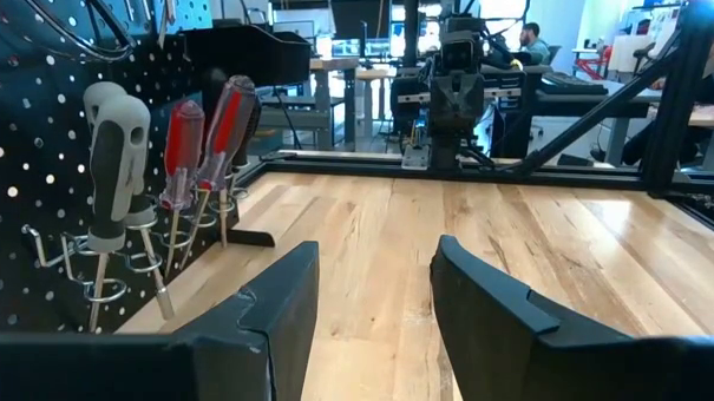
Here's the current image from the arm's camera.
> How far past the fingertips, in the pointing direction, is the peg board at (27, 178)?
0.127 metres
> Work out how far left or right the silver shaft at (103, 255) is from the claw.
left by 0.166 metres
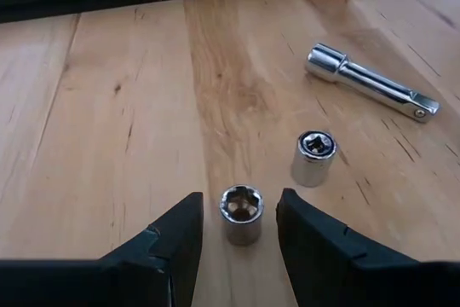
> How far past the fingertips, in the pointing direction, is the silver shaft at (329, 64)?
0.065 metres
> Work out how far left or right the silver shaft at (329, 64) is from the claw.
right by 0.051 metres
